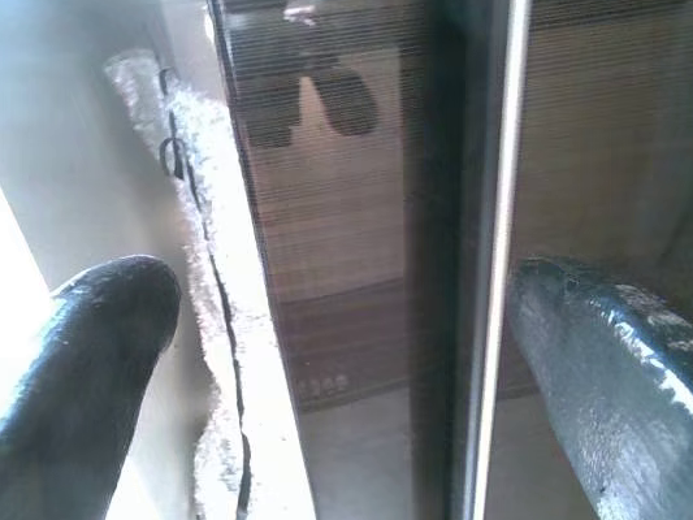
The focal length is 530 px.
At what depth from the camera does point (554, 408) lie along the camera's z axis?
0.090 metres

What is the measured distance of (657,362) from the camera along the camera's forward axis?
0.062 meters

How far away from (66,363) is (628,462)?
0.073 meters

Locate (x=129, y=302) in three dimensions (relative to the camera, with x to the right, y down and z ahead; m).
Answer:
(-0.035, 0.007, 0.082)

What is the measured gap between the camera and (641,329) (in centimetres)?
6.4

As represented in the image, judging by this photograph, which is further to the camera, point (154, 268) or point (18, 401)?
point (154, 268)

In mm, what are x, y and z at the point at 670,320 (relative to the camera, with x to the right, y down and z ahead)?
(39, 7, 64)

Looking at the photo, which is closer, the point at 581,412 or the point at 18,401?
the point at 18,401

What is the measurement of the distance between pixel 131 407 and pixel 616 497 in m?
0.070

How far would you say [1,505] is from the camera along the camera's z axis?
0.052 metres

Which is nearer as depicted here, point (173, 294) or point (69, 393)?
point (69, 393)

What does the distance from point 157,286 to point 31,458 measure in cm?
4.1

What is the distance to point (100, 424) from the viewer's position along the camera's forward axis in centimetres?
6.7

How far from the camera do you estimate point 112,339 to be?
0.075 metres

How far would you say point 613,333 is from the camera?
6.9 centimetres

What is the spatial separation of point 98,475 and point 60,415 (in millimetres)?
11

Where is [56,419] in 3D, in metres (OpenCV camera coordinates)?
(-0.034, 0.019, 0.060)

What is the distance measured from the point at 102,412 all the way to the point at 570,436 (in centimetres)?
7.1

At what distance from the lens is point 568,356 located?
0.267 feet

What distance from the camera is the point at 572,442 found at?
8.4 centimetres

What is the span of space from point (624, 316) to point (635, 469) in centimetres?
2.0
